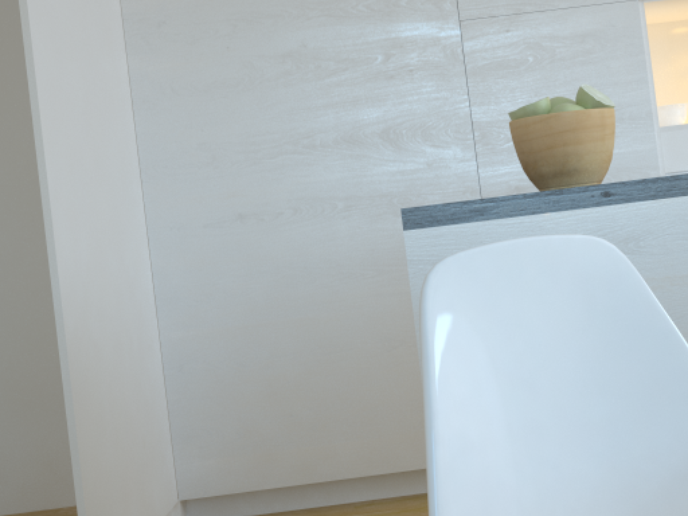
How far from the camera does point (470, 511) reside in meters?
1.13

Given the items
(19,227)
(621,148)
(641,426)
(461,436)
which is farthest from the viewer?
(19,227)

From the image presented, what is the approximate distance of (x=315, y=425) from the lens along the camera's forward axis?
3.97m

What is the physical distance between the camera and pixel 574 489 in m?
1.21

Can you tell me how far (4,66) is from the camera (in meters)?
4.61

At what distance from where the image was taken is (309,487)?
4069 millimetres

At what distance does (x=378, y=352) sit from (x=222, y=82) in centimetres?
102

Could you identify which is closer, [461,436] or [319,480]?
[461,436]

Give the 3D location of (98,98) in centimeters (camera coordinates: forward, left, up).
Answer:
(357, 72, 47)

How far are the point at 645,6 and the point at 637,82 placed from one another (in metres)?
0.30

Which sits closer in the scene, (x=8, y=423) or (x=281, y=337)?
(x=281, y=337)

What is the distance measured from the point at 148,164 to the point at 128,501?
112cm

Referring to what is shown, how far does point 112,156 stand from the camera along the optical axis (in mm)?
3647

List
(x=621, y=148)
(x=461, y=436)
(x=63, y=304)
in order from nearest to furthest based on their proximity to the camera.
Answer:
(x=461, y=436)
(x=63, y=304)
(x=621, y=148)

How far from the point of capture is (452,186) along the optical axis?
3.90m

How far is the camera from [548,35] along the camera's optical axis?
3.86 m

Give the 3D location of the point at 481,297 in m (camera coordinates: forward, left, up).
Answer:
(1.22, -0.14, -0.04)

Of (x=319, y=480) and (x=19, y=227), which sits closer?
(x=319, y=480)

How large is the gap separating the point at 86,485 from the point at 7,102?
2021 mm

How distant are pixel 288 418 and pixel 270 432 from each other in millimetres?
71

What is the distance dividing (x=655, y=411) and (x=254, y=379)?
9.18 ft

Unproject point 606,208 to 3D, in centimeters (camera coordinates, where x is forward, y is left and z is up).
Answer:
(209, -47, 9)

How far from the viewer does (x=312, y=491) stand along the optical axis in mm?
4067
